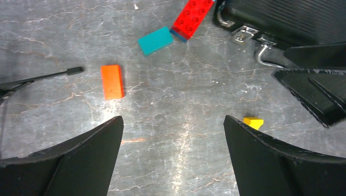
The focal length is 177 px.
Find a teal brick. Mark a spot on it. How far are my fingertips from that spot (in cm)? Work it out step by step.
Where the fingertips would meet: pixel (173, 120), depth ≈ 14.9 cm
Teal brick: pixel (155, 40), depth ≈ 26.9 cm
Ahead = object depth - fingertip depth = 26.9 - 14.9 = 12.0 cm
Right of the fingertips ≈ -2.9 cm
Down from the fingertips ≈ -10.8 cm
Total distance = sqrt(ahead^2 + right^2 + down^2) = sqrt(12.0^2 + (-2.9)^2 + (-10.8)^2) = 16.4 cm
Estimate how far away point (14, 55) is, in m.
0.258
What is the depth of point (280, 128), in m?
0.354
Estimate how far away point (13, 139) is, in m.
0.268
